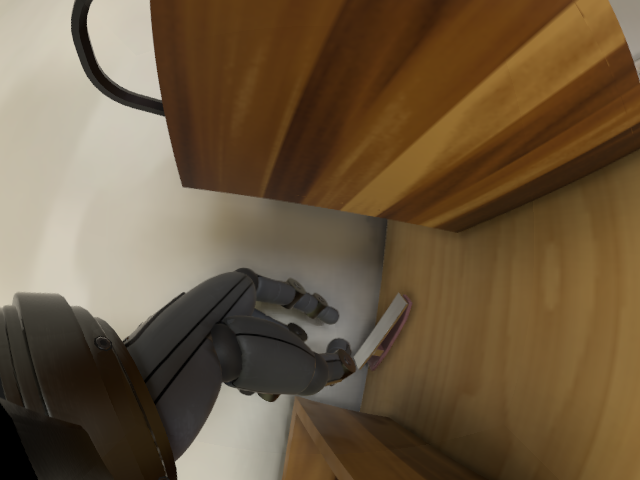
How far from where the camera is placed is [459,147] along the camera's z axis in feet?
0.23

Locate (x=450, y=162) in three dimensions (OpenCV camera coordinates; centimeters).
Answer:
(4.2, -2.5, 7.8)

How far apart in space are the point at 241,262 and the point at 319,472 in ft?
0.50

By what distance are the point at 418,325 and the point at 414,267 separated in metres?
0.04

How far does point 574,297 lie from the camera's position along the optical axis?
0.07 meters

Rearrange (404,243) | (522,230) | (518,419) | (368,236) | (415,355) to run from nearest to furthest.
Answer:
(518,419)
(522,230)
(415,355)
(404,243)
(368,236)

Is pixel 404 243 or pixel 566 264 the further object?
pixel 404 243

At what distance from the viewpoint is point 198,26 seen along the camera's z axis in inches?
1.48

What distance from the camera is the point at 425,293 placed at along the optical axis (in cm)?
15.4

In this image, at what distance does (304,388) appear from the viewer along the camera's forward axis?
3.48 inches

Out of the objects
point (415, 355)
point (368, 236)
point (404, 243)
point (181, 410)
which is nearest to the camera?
point (181, 410)

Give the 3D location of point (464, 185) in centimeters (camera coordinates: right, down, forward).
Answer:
(5.4, -2.0, 9.0)

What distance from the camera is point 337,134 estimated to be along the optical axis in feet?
0.23

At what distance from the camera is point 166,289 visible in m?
0.16

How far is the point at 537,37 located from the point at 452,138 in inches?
1.52

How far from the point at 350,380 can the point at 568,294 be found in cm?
16.3

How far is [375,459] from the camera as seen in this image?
85mm

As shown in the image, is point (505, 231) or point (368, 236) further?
point (368, 236)

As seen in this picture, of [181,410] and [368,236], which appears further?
[368,236]

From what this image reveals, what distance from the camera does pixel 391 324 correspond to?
0.17 m

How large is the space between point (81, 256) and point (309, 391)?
7.02 inches

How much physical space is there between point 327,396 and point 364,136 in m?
0.18

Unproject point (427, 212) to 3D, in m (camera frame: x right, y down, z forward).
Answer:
(0.049, -0.012, 0.116)
